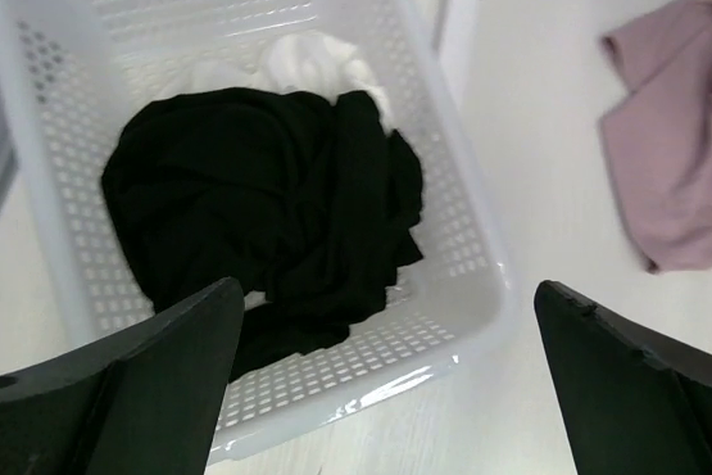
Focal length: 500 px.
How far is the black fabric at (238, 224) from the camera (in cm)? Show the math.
Real span ≈ 21.2 cm
Edges: (129, 262), (419, 164)
Apparent span = sqrt((419 - 129)^2 + (262 - 164)^2) = 306 px
Distance from the camera = focal length * real span / apparent span = 500 * 21.2 / 306 = 34.6 cm
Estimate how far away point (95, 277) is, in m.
0.299
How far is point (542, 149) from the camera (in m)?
0.472
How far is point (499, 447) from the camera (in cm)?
41.2
